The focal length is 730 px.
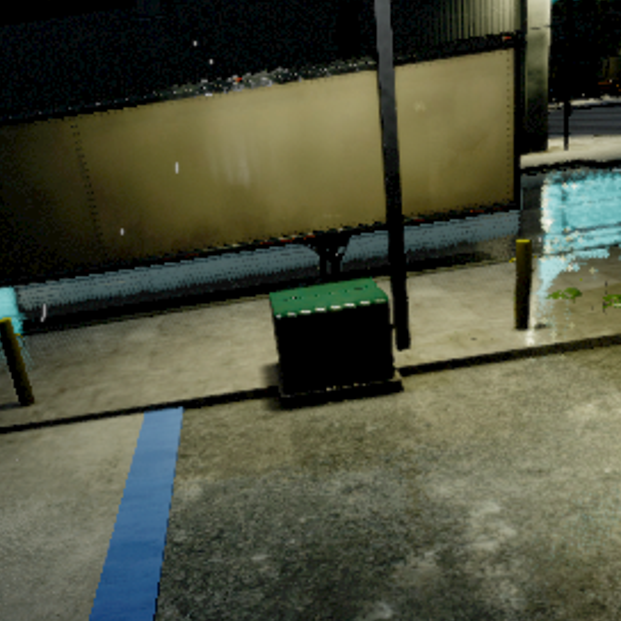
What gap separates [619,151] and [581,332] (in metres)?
23.6

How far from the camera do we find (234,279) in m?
17.9

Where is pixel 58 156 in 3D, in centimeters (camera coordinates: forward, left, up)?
(1326, 442, 254)

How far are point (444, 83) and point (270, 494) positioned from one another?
9266mm

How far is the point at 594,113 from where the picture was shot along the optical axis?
65648mm

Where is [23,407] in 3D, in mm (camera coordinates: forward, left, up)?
(9715, 3930, -1351)

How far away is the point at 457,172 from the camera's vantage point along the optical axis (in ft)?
46.3

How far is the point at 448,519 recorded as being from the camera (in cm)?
599

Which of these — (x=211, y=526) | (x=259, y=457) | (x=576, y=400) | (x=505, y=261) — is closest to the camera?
(x=211, y=526)

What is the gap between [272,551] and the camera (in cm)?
579

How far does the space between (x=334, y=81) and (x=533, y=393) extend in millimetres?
7274

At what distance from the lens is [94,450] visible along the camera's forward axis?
8204mm

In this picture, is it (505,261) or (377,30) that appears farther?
(505,261)

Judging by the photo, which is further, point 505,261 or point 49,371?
point 505,261

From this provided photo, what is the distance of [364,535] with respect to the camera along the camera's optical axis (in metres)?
5.88

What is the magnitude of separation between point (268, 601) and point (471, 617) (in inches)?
57.9

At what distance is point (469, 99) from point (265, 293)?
5.33 meters

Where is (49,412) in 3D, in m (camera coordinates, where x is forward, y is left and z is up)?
(9.41, 3.47, -1.37)

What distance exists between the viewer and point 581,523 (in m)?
5.72

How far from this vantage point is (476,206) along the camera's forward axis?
14298 mm

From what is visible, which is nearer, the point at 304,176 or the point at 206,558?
the point at 206,558

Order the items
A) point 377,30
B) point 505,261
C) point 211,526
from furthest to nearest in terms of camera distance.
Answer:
point 505,261, point 377,30, point 211,526

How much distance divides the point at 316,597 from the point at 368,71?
10.4 metres
